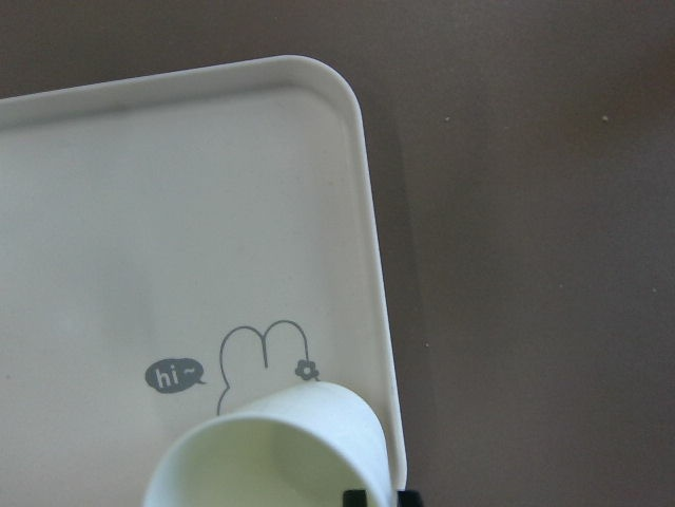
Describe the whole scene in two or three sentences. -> A pale, rounded-corner tray sits on a dark brown surface with a few tiny specks on it. A plain whitish cup is at the bottom of the view, over the tray and partly covering a grey line drawing of a character with rounded ears and a small flower. Beside the drawing is a grey speech bubble that says "hi ~".
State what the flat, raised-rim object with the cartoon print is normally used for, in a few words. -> Carrying or serving food and drinks
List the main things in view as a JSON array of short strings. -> ["pale tray with a printed drawing", "whitish cup", "dark brown surface", "small black tips at the bottom edge"]
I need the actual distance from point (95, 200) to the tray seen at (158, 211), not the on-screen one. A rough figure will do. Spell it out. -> thirty-three millimetres
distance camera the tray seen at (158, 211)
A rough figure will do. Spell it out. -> two hundred forty-one millimetres
